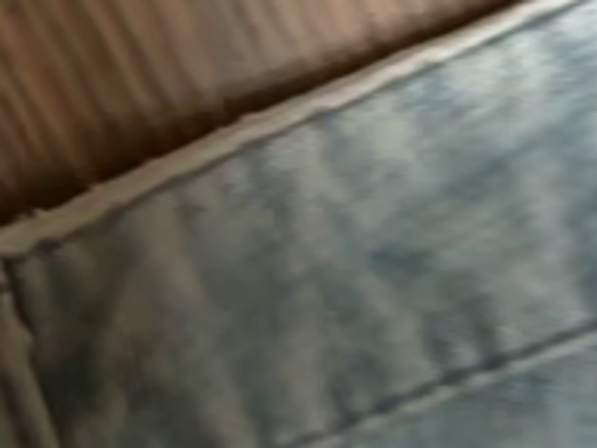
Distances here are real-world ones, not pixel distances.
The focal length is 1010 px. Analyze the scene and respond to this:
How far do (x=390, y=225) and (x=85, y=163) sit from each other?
39 millimetres

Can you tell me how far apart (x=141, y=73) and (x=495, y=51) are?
43 mm

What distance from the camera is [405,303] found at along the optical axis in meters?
0.136

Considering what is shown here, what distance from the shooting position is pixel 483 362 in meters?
0.139

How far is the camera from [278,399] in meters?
0.134

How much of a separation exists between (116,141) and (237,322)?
2.8 cm

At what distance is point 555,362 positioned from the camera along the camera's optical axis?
0.142 metres

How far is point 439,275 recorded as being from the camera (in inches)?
5.36

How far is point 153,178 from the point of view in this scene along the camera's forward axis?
12.6 cm

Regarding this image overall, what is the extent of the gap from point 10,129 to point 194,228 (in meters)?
0.026

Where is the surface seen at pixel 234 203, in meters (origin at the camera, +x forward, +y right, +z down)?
(0.129, -0.008, -0.003)

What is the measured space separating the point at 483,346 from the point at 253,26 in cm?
5.1

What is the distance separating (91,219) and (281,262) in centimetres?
2.5

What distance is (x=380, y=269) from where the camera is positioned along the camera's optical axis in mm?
134

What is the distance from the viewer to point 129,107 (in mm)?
124

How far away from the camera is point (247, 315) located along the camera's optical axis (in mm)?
131

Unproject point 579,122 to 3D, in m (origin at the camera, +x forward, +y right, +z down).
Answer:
(0.137, 0.033, -0.012)

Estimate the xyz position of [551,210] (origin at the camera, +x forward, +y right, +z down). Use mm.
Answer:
(138, 30, -2)
